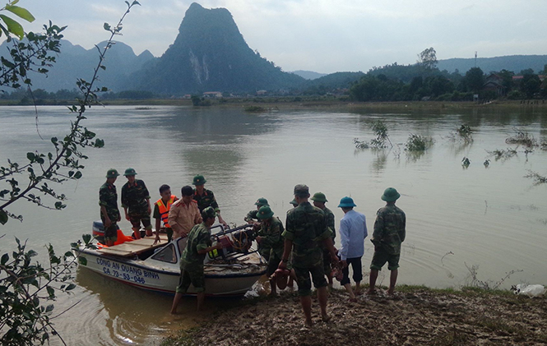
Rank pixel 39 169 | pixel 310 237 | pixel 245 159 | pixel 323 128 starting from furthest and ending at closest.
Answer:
pixel 323 128, pixel 245 159, pixel 39 169, pixel 310 237

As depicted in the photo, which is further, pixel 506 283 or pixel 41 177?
pixel 506 283

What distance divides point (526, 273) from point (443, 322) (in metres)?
3.43

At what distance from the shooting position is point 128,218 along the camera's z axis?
30.0 feet

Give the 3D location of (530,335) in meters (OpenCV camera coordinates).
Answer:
(2.96, 1.87, 4.95)

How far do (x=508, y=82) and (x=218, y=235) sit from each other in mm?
71744

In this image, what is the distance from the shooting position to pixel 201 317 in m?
6.59

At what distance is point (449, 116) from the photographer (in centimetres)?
4872

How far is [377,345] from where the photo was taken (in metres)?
4.91

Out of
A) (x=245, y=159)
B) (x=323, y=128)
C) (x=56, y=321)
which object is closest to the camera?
(x=56, y=321)

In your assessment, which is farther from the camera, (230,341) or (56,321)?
(56,321)

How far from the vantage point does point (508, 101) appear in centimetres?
6059

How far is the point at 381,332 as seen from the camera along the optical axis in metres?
5.18

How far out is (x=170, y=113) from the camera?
7075 cm

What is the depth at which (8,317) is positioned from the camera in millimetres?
3051

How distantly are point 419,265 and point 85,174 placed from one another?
51.3ft

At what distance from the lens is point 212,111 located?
72.9 m

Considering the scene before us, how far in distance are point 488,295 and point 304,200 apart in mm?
3422

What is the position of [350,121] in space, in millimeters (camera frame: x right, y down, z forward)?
(8447, -5661, 47125)

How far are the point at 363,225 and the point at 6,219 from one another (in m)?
4.73

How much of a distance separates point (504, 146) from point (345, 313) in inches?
873

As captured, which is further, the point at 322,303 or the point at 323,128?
the point at 323,128

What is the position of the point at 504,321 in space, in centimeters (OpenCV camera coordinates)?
(288, 185, 537)
